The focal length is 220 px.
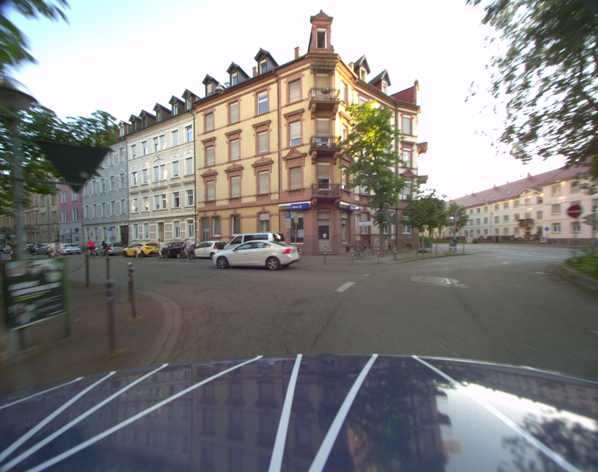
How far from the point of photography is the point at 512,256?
17984 mm

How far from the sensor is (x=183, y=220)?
83.1ft

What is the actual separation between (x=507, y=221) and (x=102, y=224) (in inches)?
3163

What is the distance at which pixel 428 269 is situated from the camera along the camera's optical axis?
441 inches

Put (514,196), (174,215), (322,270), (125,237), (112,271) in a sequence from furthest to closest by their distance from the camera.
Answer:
1. (514,196)
2. (125,237)
3. (174,215)
4. (112,271)
5. (322,270)

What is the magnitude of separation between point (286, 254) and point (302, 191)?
914 cm

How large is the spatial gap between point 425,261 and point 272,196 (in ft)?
42.8

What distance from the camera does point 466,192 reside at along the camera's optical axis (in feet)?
249

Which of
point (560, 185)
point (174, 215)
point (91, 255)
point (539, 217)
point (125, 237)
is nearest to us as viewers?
point (91, 255)

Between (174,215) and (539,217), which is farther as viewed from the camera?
(539,217)

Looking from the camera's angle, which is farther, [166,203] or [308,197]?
[166,203]

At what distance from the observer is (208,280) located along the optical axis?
347 inches

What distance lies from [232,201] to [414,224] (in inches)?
674

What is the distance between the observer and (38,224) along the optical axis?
45462 mm

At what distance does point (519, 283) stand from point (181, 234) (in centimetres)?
2771

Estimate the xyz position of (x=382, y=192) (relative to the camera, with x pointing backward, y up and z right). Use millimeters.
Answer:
(-14872, 2904, 5523)

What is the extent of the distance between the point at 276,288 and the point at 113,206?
1441 inches

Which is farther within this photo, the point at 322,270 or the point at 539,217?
the point at 539,217

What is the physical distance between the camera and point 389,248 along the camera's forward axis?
23518 mm

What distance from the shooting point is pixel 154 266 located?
45.8 ft

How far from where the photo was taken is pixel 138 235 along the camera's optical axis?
2961 centimetres

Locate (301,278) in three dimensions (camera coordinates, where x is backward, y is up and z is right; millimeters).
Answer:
(-9039, -1721, 108)

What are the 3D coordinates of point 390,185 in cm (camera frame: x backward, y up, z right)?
(-1453, 327, 591)
